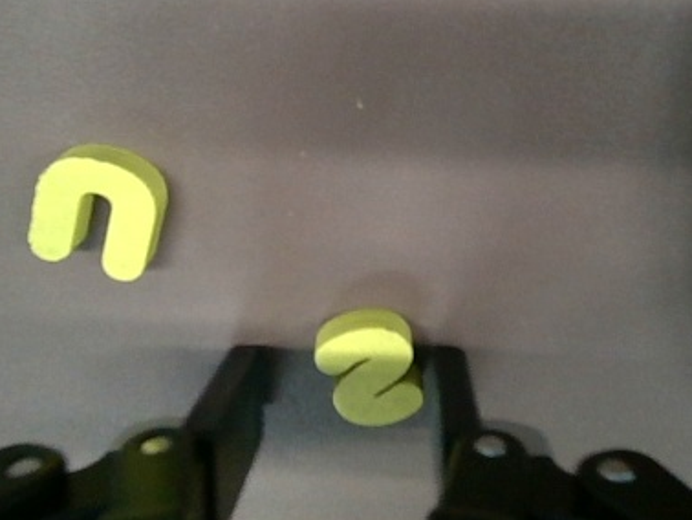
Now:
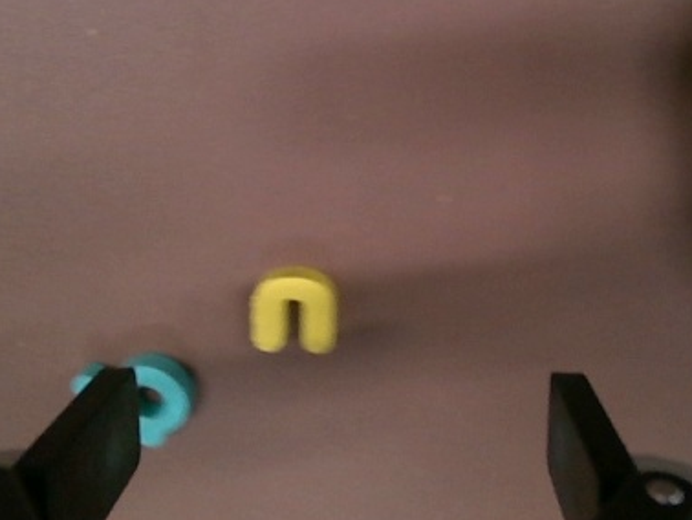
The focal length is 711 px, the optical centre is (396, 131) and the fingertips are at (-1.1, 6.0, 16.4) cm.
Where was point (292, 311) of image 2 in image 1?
[94, 211]
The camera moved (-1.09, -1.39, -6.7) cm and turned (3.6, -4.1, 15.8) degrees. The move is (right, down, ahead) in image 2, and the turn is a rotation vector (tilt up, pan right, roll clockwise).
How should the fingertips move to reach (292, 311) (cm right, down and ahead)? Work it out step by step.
Match in image 1: (94, 211)
Lens distortion: small
With the camera's turn undone = (94, 211) rotated by (-3.6, 4.1, -15.8) degrees = (187, 325)
Shift in x = 187 - 292 = -105 px
Pixels from centre = 187 - 396 = -209 px
Depth = (focal length · move right - pixels from centre · move ahead) / shift = (711 · (-1.09) - (-209) · (-6.7)) / (-105) = (-774.99 - 1400.3) / (-105) = -2175.29 / (-105) = 20.7 cm
Right of the camera = (x - centre x) · depth / focal length = (292 - 396) · 20.7 / 711 = -3.0 cm
Down from the camera = (y - centre y) · depth / focal length = (311 - 131) · 20.7 / 711 = 5.2 cm
Offset = (right, down, depth) - fingertips = (-3.0, 5.2, 20.7) - (-1.1, 6.0, 16.4) = (-1.9, -0.8, 4.3) cm
Between the fingers? no
